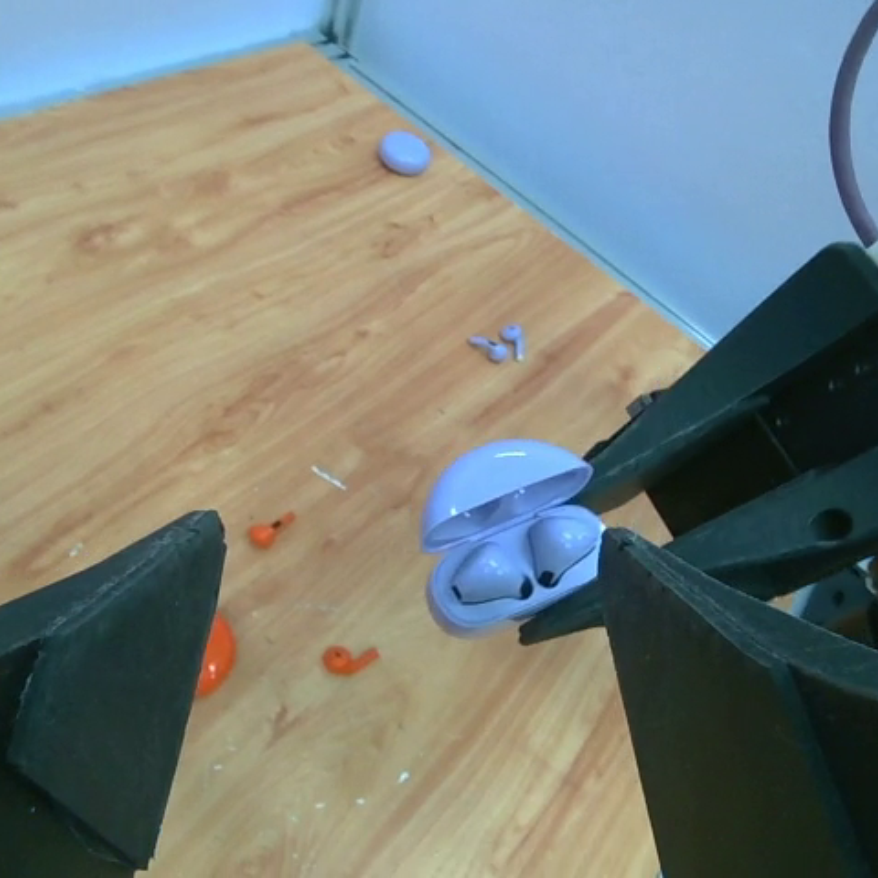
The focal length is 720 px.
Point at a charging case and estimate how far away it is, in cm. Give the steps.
Location: (503, 485)
Endpoints: (423, 544), (602, 528)
Size in pixels = sqrt((602 - 423)**2 + (544 - 528)**2) = 180 px
Real size ~ 4.5 cm
Distance from the camera = focal length * real size / size in pixels = 720 * 4.5 / 180 = 18.0 cm
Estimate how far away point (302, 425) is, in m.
0.488
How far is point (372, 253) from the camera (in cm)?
60.9
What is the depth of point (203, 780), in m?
0.350
